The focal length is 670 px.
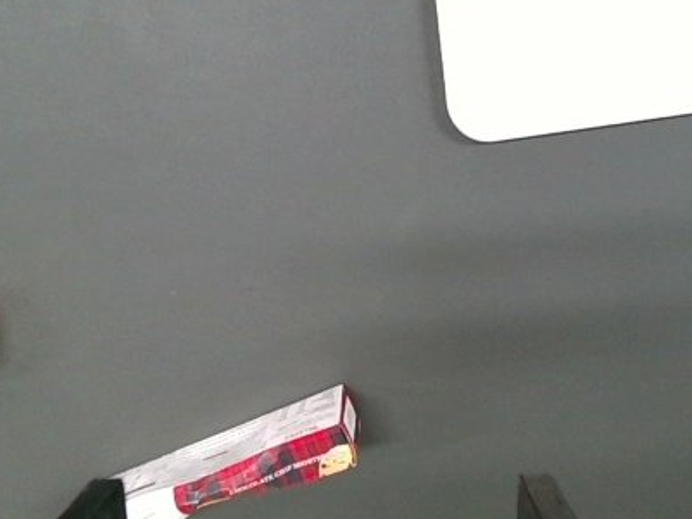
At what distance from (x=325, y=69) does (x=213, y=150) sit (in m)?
0.112

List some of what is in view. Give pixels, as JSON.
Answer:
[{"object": "box", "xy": [242, 461]}]

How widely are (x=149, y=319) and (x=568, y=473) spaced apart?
1.331ft

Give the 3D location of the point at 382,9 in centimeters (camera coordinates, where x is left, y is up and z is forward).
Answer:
(-2.9, 19.6, 52.4)

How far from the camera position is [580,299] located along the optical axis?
57.4 centimetres

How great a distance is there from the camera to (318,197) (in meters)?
0.559

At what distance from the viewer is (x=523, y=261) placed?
56.9cm

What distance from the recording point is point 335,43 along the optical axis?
53.0 cm

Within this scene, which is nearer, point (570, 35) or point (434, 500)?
point (570, 35)

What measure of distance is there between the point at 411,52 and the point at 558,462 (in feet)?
1.279

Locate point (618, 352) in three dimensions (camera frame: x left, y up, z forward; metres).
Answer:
(-0.242, -0.083, 0.584)

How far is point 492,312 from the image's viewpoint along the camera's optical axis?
58.1cm

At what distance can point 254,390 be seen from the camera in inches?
23.66

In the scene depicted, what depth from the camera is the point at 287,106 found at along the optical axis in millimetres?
541

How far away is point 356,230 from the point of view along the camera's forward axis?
1.856 ft

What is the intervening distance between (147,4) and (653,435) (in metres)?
0.570
